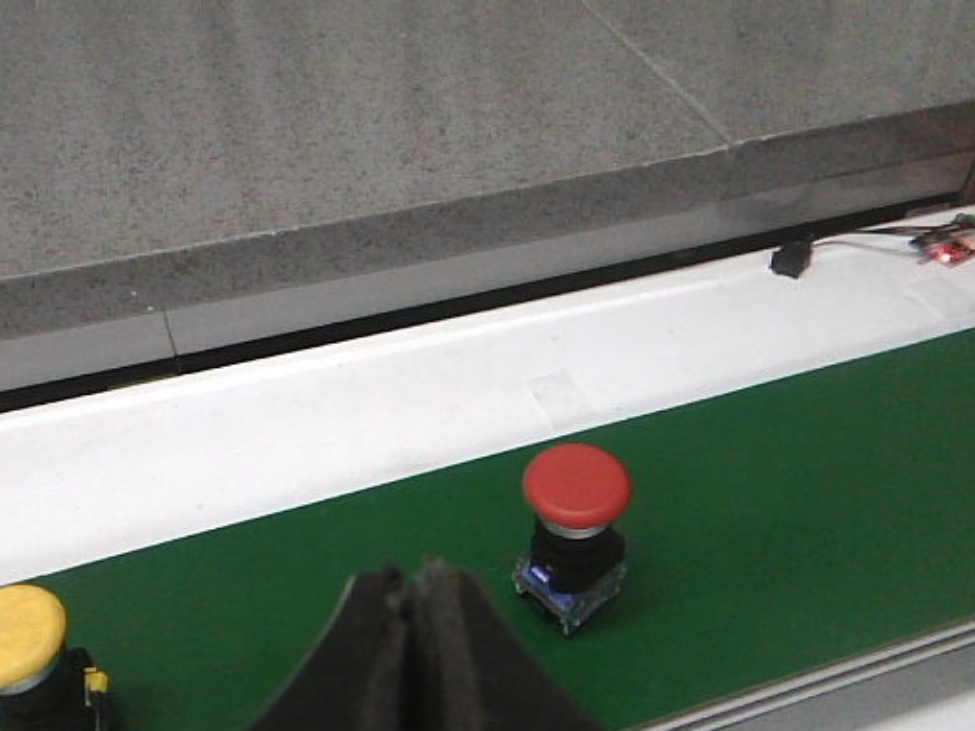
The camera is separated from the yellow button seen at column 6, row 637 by 30.7 centimetres.
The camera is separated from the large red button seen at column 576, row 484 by 34.4 centimetres.
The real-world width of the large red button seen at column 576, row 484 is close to 3.8 centimetres.
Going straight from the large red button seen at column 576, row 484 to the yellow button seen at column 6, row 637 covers 20.1 centimetres.
